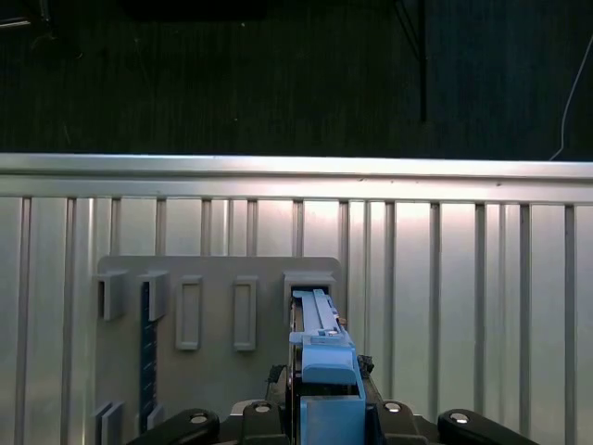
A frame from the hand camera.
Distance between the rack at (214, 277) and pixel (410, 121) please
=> Approx. 39.5 in
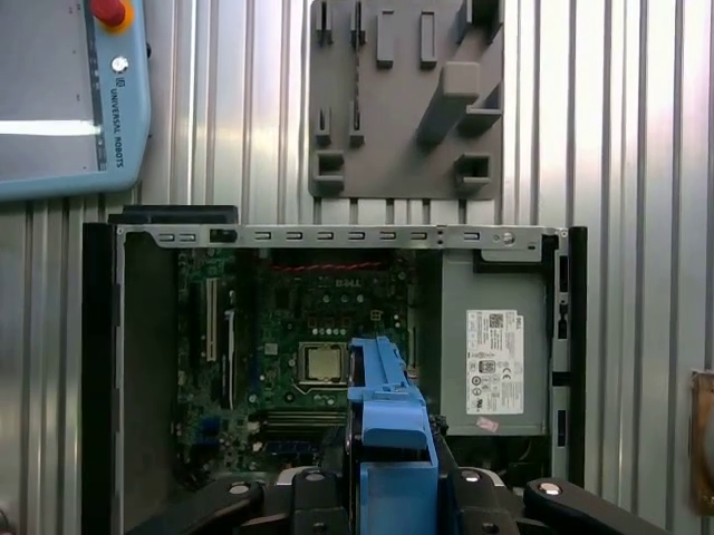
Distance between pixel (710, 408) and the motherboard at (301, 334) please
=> Approx. 17.7 in
